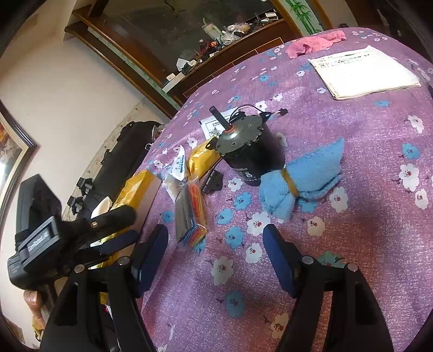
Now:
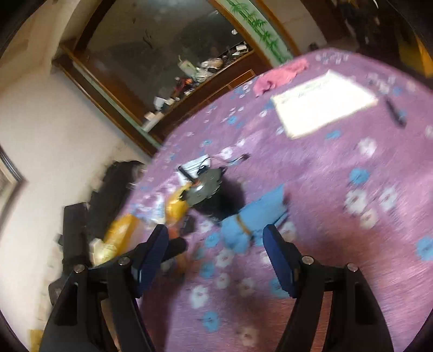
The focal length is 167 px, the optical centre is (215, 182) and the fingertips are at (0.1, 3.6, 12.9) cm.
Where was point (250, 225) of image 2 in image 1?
[298, 184]
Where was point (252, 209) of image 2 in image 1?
[301, 165]
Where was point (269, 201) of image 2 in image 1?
[325, 156]
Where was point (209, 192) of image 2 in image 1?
[248, 140]
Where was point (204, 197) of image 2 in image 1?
[242, 144]
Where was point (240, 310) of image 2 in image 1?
[273, 292]
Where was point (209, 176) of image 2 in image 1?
[246, 123]
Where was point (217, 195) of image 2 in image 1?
[255, 146]
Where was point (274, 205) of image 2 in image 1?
[329, 162]
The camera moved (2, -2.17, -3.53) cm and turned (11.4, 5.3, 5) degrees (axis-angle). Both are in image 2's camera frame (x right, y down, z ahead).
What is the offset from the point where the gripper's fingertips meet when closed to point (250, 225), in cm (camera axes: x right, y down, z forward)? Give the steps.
Match in image 1: (298, 184)
Lens distortion: too large to triangulate
Depth ≈ 15.6 cm
Right of the camera ≈ 3.4 cm
Down from the camera ≈ 4.2 cm
From the fingertips = (right, down, depth) - fingertips = (3.4, 4.2, 15.6) - (0.1, 3.6, 12.9) = (3.3, 0.6, 2.7) cm
Would closing now pinch that exact spot? no
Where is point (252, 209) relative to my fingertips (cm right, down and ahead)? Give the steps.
Match in image 1: (301, 165)
Lens distortion: too large to triangulate
Depth ≈ 15.6 cm
Right of the camera = (x - centre x) · depth / focal length = (252 - 215) · 15.6 / 167 = 3.5 cm
Down from the camera = (y - centre y) · depth / focal length = (209 - 182) · 15.6 / 167 = 2.5 cm
From the fingertips = (right, down, depth) - fingertips = (3.5, 2.5, 15.6) - (0.1, 3.6, 12.9) = (3.4, -1.1, 2.7) cm
Would closing now pinch that exact spot? no
